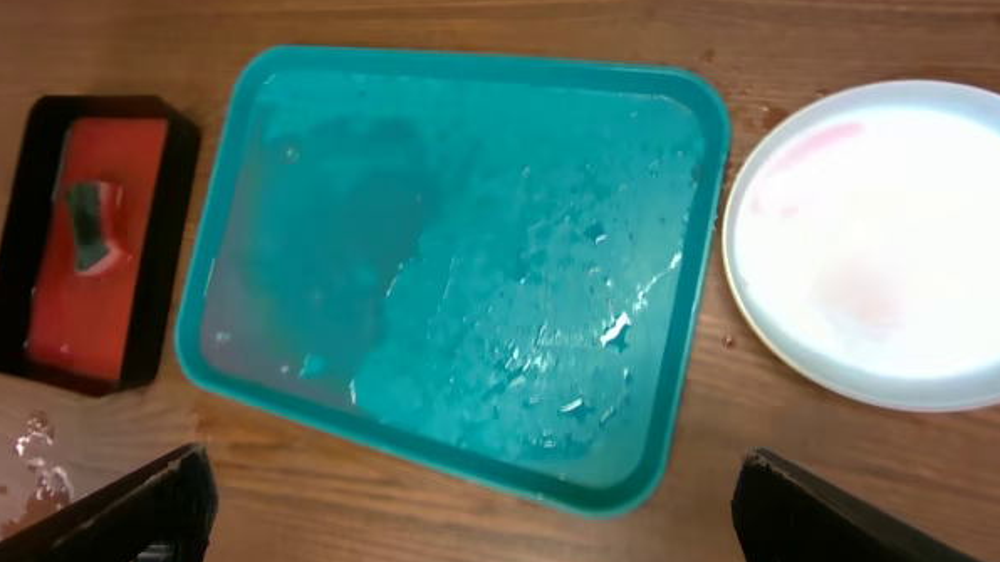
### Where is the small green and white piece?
It is on the red surface inside the black-edged container on the left.

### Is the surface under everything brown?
Yes, it is brown.

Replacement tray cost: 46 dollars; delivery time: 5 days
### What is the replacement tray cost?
46 dollars

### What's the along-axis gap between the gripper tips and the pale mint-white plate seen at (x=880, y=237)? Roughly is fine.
9 inches

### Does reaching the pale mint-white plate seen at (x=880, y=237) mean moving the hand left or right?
right

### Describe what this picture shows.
A wet teal tray sits on a brown wooden surface between a black-edged container with a red inside and a round white plate, with dark gripper fingers at the bottom corners.

